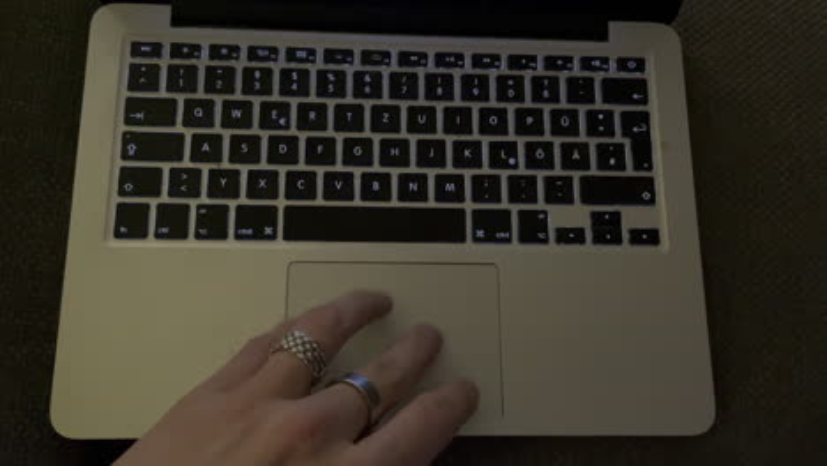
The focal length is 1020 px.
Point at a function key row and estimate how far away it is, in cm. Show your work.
Position in the image: (386, 57)
Endpoints: (131, 50), (644, 64)
Span in pixels = √((644 - 131)² + (64 - 50)²) = 513 px
Actual span ≈ 26.5 cm
Depth = focal length × actual span / span in pixels = 1020 × 26.5 / 513 = 52.7 cm
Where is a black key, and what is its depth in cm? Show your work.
Position in the image: (375, 225)
Endpoints: (285, 223), (465, 226)
Span in pixels = √((465 - 285)² + (226 - 223)²) = 180 px
Actual span ≈ 8.9 cm
Depth = focal length × actual span / span in pixels = 1020 × 8.9 / 180 = 50.4 cm
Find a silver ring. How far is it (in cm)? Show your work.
Position in the image: (304, 352)
Endpoints: (283, 338), (326, 368)
Span in pixels = √((326 - 283)² + (368 - 338)²) = 52 px
Actual span ≈ 2.4 cm
Depth = focal length × actual span / span in pixels = 1020 × 2.4 / 52 = 47.1 cm
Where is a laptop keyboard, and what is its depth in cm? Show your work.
Position in the image: (382, 147)
Endpoints: (122, 142), (652, 152)
Span in pixels = √((652 - 122)² + (152 - 142)²) = 530 px
Actual span ≈ 26.8 cm
Depth = focal length × actual span / span in pixels = 1020 × 26.8 / 530 = 51.6 cm
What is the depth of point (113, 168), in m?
0.504
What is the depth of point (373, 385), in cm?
46.1
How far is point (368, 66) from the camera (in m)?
0.524
